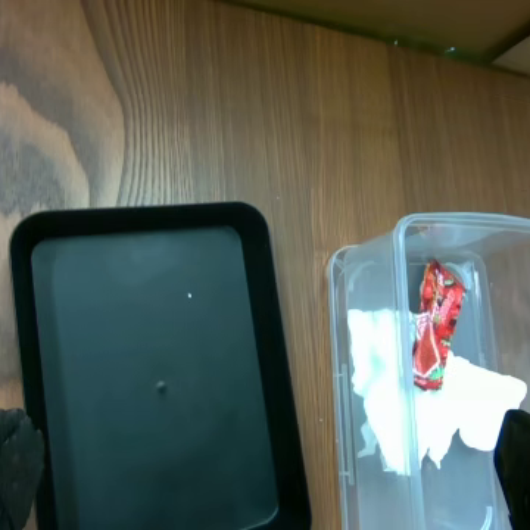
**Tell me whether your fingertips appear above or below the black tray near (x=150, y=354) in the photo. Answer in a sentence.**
In the photo, the fingertips are below the black tray near (x=150, y=354).

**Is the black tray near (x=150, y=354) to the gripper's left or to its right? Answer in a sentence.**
Horizontally, the black tray is offset from the gripper to the left.

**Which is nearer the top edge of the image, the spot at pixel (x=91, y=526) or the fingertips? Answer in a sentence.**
The fingertips are closer to the top edge than the spot at pixel (x=91, y=526).

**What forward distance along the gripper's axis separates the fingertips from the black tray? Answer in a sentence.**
The fingertips would come level with the black tray after a forward move of 23.3 cm.

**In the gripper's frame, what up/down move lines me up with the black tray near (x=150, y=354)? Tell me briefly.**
Move the gripper 15.4 cm down.

